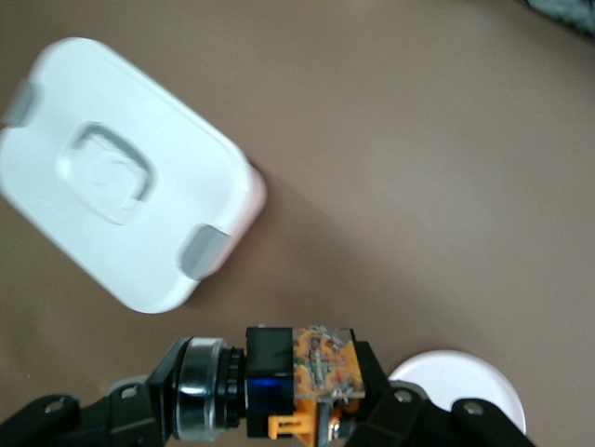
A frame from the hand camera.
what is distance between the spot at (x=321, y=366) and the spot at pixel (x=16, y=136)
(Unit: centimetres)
Best guess: 54.3 cm.
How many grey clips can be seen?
Two grey clips can be seen.
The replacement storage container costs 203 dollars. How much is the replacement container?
It costs 203 dollars.
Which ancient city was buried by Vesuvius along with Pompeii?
Herculaneum was buried along with Pompeii.
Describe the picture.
A white-lidded container with grey clips and a round white object sit on a plain brown surface, with a black and orange gripper at the bottom edge.
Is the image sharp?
No, it's somewhat soft and blurry.
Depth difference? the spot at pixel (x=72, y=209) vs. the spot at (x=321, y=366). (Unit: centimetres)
I'd say 33.1 cm.
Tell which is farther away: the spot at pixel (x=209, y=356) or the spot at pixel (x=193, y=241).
My answer is the spot at pixel (x=193, y=241).
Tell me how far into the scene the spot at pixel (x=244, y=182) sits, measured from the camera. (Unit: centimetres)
40.5 cm or so.
